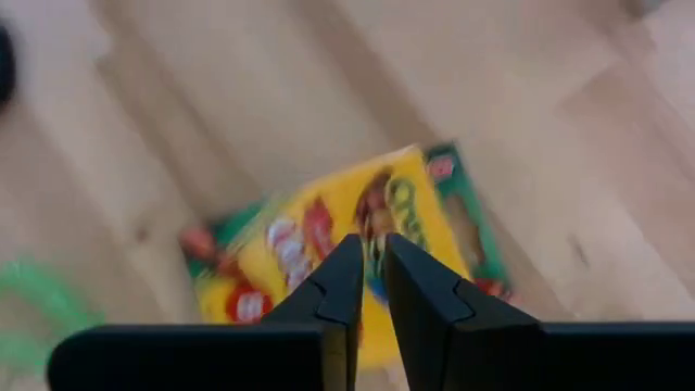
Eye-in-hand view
[request] Depth reading at the spot at column 254, row 137? A rough figure will do.
[reply] 145 mm.
[request] From the camera, how far is the spot at column 153, row 142? A rough figure will do.
[reply] 145 mm.
[request] Give the depth of the spot at column 366, row 213 relative to the camera. A rough figure will do.
[reply] 131 mm.
[request] Based on this photo, what's the distance between the spot at column 254, row 137 and the spot at column 158, row 118? A rough figure will do.
[reply] 41 mm.
[request] Estimate depth: the spot at column 50, row 234. A rough figure will do.
[reply] 142 mm.
[request] From the viewpoint of this shot, is the spot at column 158, row 118 under 60 mm away?
[reply] No.
